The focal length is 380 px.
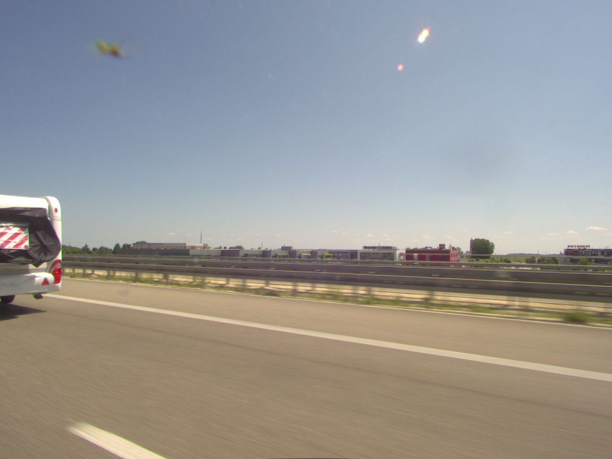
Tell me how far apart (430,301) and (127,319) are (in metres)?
7.70

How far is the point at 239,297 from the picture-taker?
1050 cm

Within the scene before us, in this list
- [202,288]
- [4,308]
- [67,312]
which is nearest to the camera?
[67,312]

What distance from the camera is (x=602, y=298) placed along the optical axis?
6.98 m

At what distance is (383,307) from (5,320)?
26.0ft

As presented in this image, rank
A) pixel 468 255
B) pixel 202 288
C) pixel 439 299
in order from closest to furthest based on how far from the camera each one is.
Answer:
pixel 439 299 → pixel 202 288 → pixel 468 255

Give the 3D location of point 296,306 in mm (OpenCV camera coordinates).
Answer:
(-232, 1786, 9066)

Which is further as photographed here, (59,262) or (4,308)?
(4,308)

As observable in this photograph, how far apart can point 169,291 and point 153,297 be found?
1358 mm

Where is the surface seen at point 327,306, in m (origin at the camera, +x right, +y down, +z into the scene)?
(0.52, 1.77, 8.91)

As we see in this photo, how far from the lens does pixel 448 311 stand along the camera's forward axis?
9.14 m

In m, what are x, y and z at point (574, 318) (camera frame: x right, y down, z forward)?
(5.34, 1.70, 7.35)

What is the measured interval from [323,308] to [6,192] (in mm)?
6653

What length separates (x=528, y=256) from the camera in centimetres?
1925

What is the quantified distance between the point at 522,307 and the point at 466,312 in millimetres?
1720

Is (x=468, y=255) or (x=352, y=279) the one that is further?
(x=468, y=255)

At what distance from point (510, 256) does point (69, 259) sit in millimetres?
19790

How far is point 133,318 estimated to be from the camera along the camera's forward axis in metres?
7.55

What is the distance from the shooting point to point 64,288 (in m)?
7.66

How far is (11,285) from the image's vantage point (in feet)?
22.5

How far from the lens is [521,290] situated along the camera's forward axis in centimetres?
778

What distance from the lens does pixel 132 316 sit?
7.85 m

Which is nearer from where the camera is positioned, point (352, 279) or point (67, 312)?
point (67, 312)
